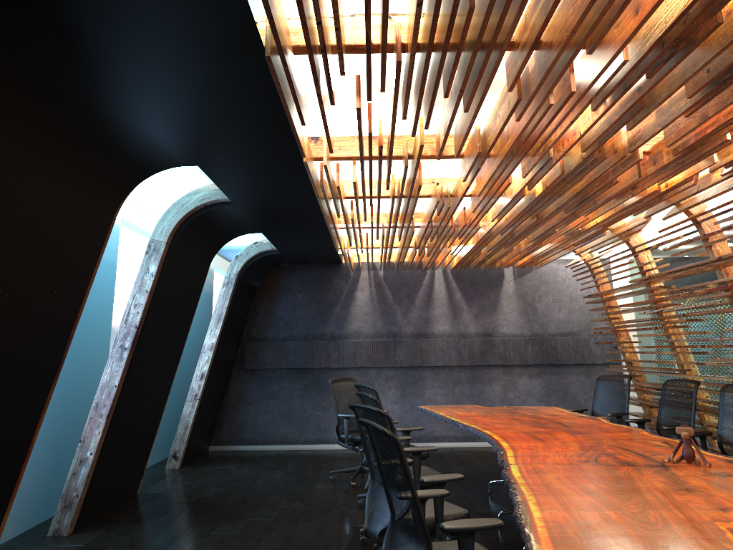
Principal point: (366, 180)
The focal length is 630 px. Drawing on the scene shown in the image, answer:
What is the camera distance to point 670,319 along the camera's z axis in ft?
25.2

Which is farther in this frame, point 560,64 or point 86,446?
point 86,446

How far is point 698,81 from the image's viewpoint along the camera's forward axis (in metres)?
3.42

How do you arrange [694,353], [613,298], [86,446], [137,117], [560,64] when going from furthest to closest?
[613,298] → [694,353] → [86,446] → [137,117] → [560,64]

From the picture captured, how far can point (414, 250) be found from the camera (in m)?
9.27

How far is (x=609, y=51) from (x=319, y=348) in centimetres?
874

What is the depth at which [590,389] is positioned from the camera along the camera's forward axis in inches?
417

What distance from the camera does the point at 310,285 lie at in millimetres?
11108

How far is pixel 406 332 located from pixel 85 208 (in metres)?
7.33

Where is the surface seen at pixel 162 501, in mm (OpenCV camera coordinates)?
(-2233, 3517, 6884)

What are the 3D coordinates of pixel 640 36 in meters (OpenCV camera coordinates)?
(1.32, -0.70, 3.02)

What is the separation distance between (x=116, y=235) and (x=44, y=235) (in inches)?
161

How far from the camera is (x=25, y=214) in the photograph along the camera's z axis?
12.5 feet

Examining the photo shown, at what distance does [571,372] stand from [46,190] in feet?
30.3

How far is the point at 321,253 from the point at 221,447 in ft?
12.4

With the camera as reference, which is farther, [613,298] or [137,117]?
[613,298]

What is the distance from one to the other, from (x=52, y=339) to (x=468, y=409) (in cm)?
530

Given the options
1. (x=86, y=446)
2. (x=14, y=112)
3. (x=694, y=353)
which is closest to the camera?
(x=14, y=112)

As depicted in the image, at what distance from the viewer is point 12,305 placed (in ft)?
12.8

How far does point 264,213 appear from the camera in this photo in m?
6.88

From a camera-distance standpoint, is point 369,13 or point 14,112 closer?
point 369,13

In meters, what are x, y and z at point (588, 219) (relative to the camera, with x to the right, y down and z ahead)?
(2.47, 0.43, 6.98)

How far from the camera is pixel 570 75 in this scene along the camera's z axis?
11.3 ft
